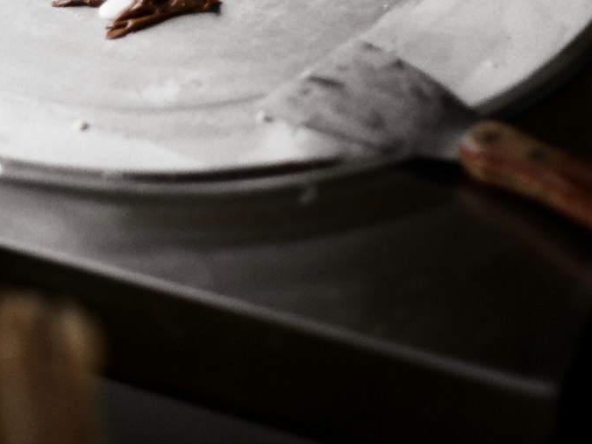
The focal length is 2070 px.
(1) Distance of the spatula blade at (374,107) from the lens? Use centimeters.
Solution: 93.9
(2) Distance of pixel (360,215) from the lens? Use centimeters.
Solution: 88.8
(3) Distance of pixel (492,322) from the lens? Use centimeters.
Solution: 83.2
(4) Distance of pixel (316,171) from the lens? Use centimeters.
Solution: 91.1
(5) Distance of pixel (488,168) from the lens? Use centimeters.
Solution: 89.1
